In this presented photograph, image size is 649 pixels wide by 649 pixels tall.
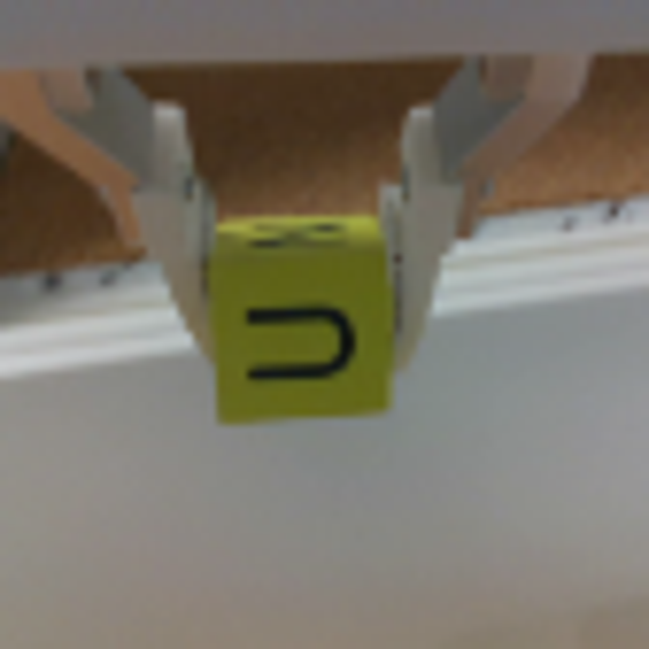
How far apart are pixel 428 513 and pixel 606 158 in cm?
16.8

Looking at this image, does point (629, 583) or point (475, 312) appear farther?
point (629, 583)

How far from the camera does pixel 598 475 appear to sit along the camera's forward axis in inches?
13.63

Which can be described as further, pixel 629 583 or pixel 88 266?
pixel 629 583

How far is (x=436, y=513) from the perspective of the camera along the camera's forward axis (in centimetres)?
33.6

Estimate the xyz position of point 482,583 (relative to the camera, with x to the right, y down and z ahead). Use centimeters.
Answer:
(6.6, 11.4, 36.1)

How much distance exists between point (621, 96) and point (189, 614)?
322 millimetres

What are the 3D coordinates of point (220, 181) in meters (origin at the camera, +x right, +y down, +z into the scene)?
(-0.048, -0.062, 0.346)

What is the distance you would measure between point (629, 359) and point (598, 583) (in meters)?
0.126

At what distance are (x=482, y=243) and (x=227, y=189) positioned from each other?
109 millimetres

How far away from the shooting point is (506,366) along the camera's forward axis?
0.306 meters

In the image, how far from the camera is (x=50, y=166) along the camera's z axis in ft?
1.196

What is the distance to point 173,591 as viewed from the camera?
1.072 feet

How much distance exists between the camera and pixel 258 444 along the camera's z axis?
30.0 centimetres

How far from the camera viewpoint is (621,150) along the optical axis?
35.3 cm

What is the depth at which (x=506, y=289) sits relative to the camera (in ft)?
0.967

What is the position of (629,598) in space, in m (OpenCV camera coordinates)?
(0.142, 0.130, 0.392)

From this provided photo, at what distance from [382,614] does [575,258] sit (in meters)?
0.175

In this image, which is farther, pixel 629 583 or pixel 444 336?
pixel 629 583

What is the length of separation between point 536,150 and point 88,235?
0.633 ft

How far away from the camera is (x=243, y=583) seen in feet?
1.092
